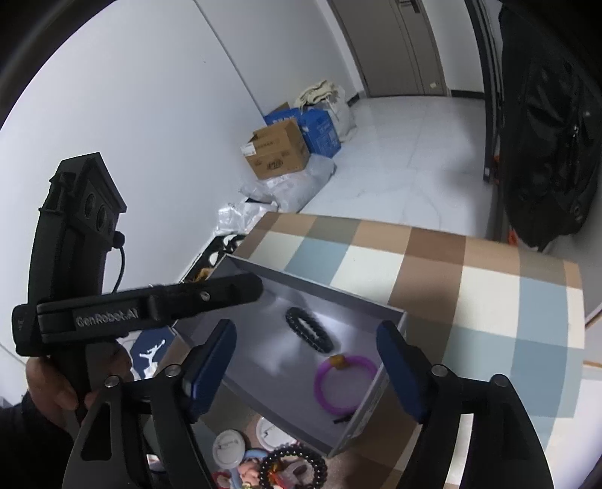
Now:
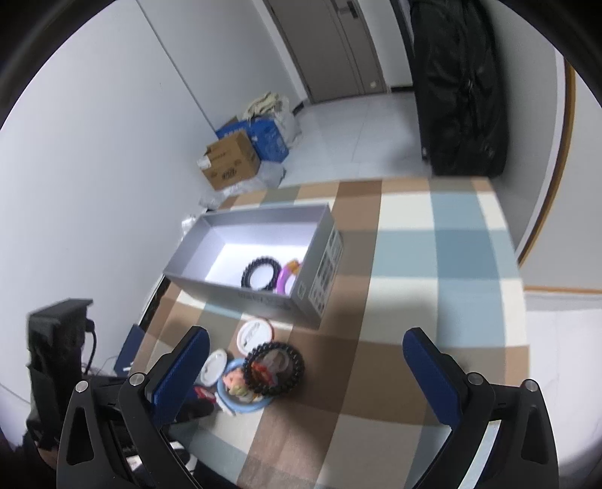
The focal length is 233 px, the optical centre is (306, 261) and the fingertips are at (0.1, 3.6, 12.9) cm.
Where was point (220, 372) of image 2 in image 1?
[237, 461]
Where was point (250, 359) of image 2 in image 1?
[268, 464]
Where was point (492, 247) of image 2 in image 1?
[565, 371]
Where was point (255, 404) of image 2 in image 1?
out of view
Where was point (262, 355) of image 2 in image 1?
[282, 464]
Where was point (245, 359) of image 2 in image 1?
[263, 460]
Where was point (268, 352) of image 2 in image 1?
[290, 464]
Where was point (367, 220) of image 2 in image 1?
[442, 305]
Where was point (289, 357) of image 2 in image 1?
[313, 469]
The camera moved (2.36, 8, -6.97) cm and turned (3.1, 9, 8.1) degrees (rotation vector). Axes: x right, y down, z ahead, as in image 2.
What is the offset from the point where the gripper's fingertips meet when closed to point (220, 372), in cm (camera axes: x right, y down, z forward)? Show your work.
In image 1: (237, 461)
Lens distortion: too large to triangulate
Estimated depth ~ 19.1 cm
Right of the camera ~ -8.1 cm
Down from the camera ~ 10.5 cm
From the fingertips = (right, down, depth) - fingertips = (-8.1, 10.5, 19.1) - (0.1, 3.6, 12.9) = (-8.2, 6.9, 6.2) cm
Between the fingers? no
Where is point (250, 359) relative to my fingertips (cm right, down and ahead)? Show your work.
In image 1: (268, 464)
Lens distortion: too large to triangulate
Estimated depth ~ 18.4 cm
Right of the camera ~ -4.9 cm
Down from the camera ~ 8.4 cm
From the fingertips = (right, down, depth) - fingertips = (-4.9, 8.4, 18.4) - (0.1, 3.6, 12.9) = (-5.0, 4.8, 5.5) cm
Between the fingers? no
